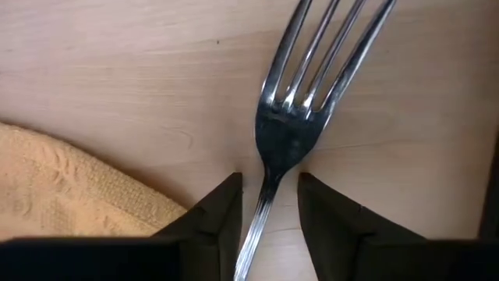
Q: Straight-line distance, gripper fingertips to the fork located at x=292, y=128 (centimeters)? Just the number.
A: 2.8
